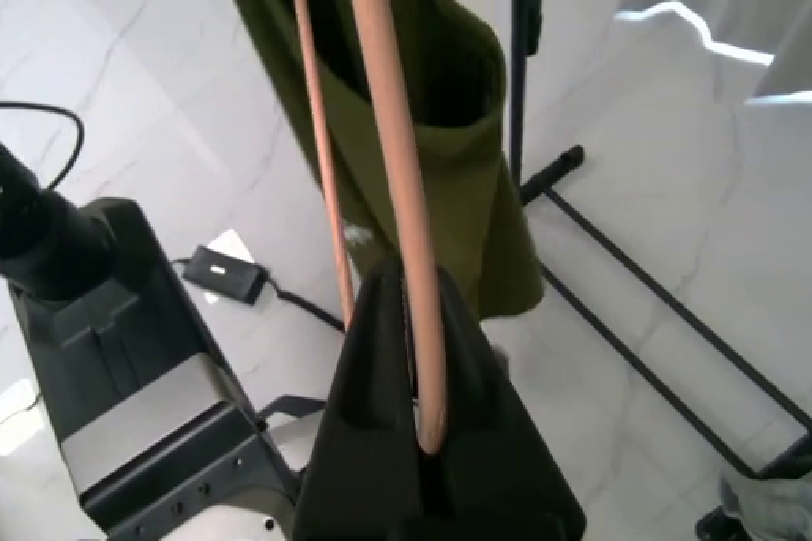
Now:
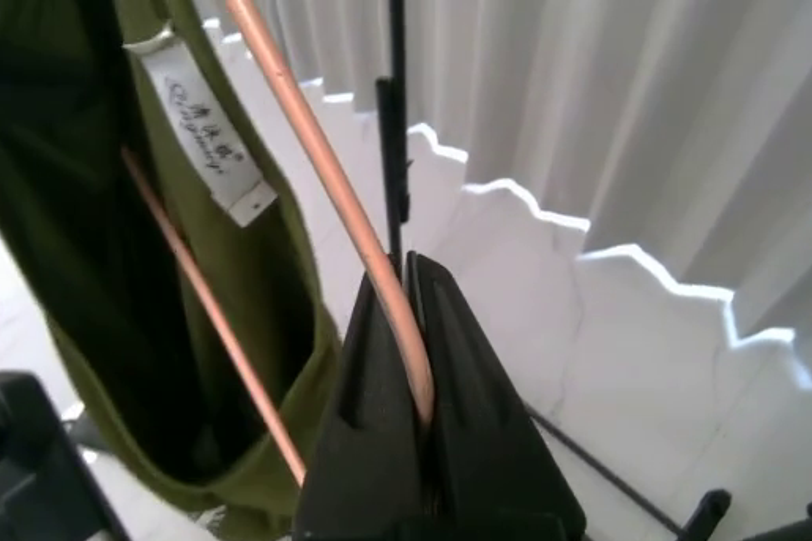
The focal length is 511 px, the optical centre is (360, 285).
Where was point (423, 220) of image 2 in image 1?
[553, 58]
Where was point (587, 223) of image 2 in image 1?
[770, 58]
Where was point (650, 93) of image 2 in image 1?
out of view
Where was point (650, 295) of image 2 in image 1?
out of view
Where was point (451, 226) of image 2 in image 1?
[587, 66]
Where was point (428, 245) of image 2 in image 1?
[556, 89]
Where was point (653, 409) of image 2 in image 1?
[810, 292]
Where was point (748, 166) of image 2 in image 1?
out of view
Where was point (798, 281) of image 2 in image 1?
out of view
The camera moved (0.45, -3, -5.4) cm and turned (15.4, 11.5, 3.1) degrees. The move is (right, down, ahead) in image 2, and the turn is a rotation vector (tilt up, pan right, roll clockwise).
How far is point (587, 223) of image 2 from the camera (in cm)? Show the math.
Match in image 1: (770, 58)
Lens distortion: too large to triangulate
Estimated depth ≈ 142.7 cm
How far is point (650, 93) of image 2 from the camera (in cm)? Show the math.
Match in image 1: out of view, so can't triangulate
Estimated depth ≈ 106.8 cm
